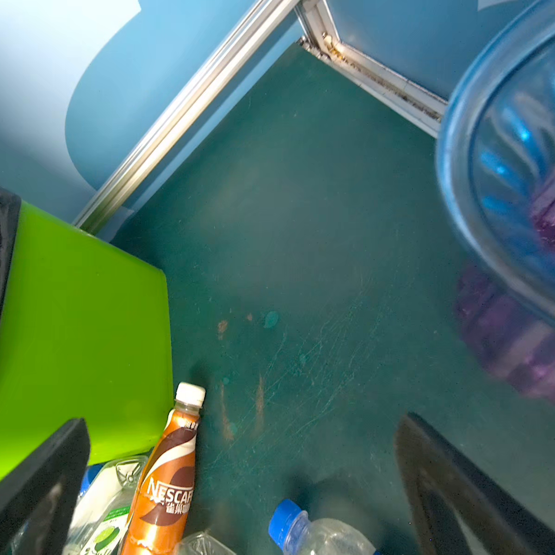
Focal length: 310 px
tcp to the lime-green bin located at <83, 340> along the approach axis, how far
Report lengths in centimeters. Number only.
19.0
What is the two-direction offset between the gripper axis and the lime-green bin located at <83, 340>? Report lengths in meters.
0.150 left, then 0.127 down
